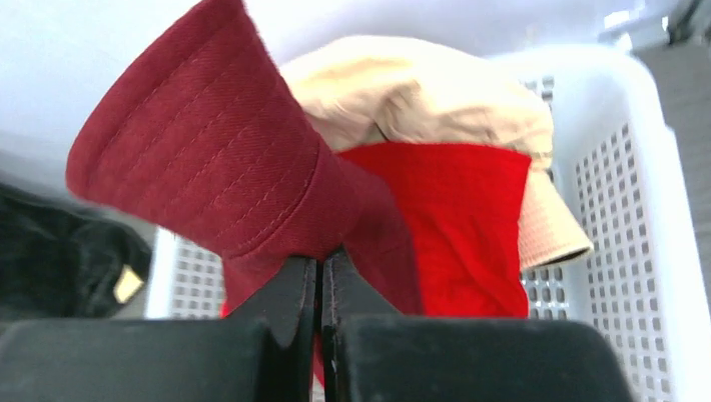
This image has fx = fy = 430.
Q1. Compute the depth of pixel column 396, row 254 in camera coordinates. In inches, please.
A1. 6.1

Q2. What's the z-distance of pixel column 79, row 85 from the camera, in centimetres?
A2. 32.8

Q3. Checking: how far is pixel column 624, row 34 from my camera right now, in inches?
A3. 15.4

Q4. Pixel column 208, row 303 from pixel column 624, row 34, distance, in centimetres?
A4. 43.0

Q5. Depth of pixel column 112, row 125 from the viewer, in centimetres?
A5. 9.6

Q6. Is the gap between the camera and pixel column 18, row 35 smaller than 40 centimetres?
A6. Yes.

